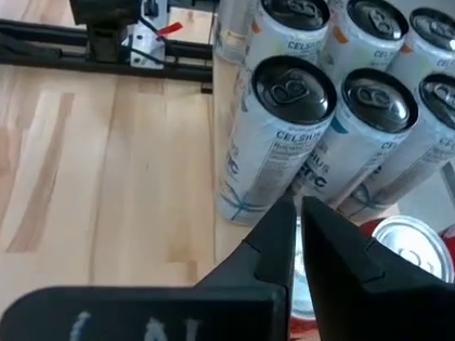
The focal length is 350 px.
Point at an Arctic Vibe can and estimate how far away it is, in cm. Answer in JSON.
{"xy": [288, 96], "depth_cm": 20.7}
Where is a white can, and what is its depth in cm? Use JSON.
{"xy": [436, 43], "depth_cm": 28.4}
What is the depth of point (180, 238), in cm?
44.6
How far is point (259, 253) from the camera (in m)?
0.069
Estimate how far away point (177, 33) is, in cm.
64.1
